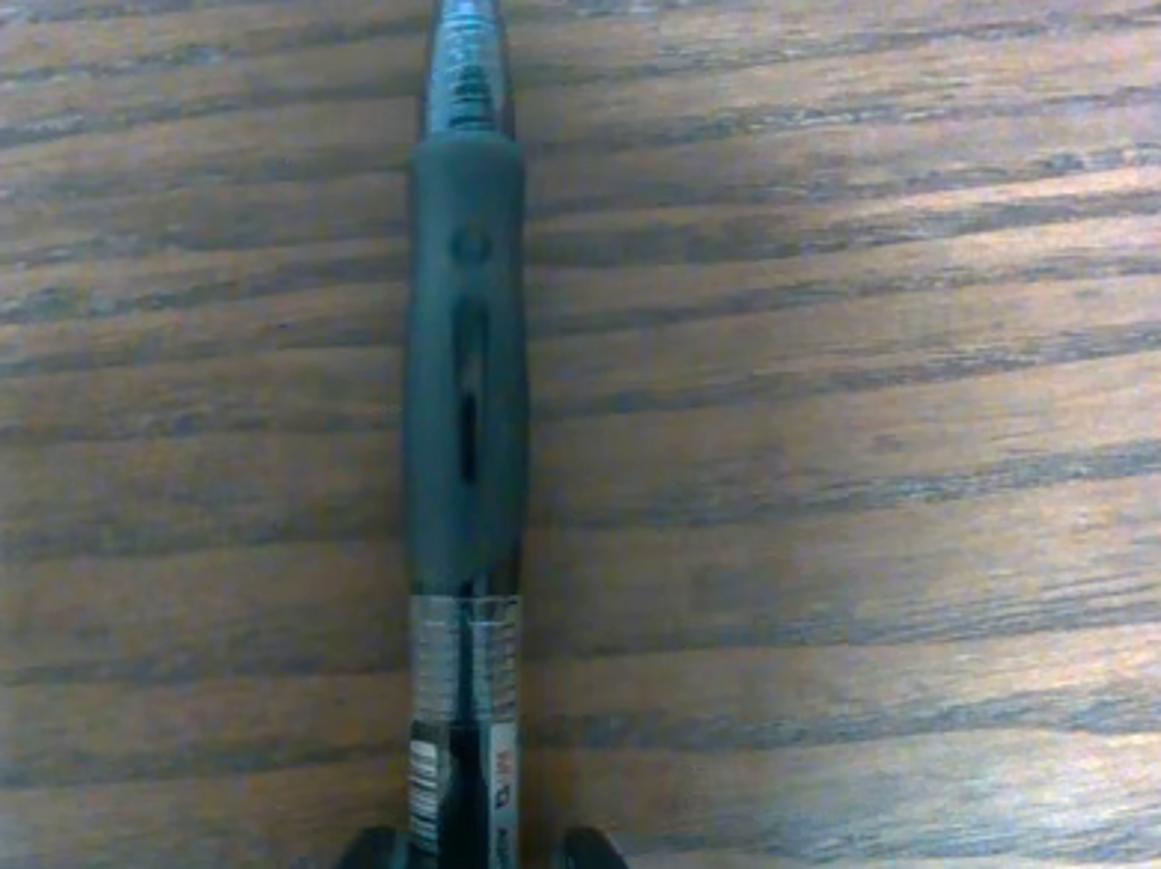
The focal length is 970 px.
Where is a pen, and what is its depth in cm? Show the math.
Pixel: (462, 376)
Opposite edges: (406, 535), (519, 535)
Apparent span = 519 − 406 = 113 px
Real span ≈ 1.0 cm
Distance = focal length × real span ÷ apparent span = 970 × 1.0 ÷ 113 = 8.6 cm
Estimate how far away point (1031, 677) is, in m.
0.100
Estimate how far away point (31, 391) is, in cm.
9.5
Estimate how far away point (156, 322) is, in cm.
9.5
